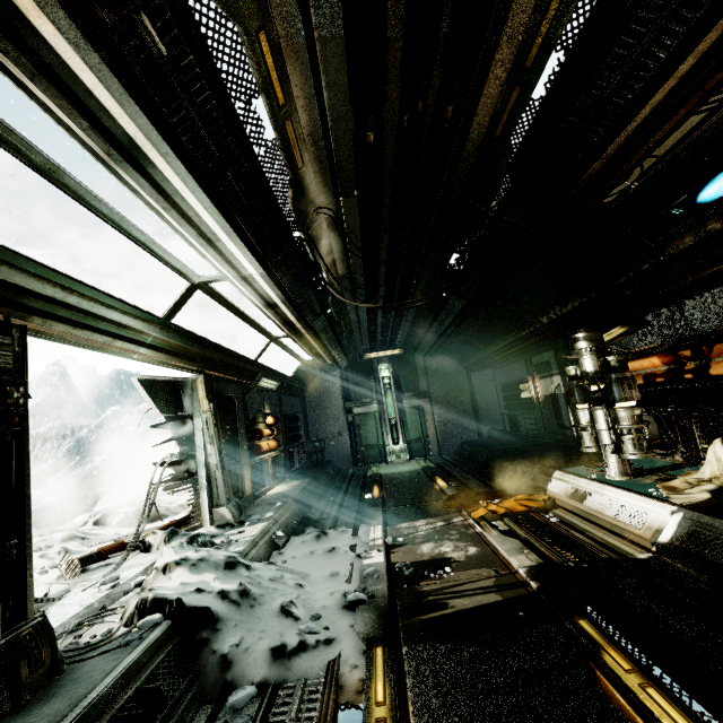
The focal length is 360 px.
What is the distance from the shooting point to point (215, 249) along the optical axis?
13.3 feet

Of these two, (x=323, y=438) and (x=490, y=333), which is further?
(x=323, y=438)

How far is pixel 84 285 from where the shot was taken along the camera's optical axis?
343 centimetres

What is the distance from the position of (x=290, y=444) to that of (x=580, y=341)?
10106mm

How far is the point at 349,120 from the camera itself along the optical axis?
12.1 ft

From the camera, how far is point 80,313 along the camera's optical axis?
3.59 metres

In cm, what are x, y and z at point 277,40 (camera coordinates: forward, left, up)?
(257, 60, 229)

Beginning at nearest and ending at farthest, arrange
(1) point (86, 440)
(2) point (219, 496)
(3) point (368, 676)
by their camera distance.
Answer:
(3) point (368, 676) < (2) point (219, 496) < (1) point (86, 440)

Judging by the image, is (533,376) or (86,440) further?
(86,440)

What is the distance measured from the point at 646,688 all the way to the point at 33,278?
5.35 metres

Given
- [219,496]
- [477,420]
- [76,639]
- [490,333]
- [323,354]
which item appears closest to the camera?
[76,639]

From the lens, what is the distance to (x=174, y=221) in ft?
11.3

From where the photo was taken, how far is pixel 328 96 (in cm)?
337

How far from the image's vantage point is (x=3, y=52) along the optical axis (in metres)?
1.84

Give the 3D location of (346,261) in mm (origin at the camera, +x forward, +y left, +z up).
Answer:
(6957, 293, 1924)

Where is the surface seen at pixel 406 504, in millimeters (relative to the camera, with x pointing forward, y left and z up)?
(7832, -967, -3096)

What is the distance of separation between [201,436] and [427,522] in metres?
4.24

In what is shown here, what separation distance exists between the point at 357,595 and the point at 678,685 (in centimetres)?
522

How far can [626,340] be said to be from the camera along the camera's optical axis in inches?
281

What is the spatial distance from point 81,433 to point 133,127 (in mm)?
22963

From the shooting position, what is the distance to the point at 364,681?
2.71m

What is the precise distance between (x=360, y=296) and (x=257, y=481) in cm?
520

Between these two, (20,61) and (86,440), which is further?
(86,440)
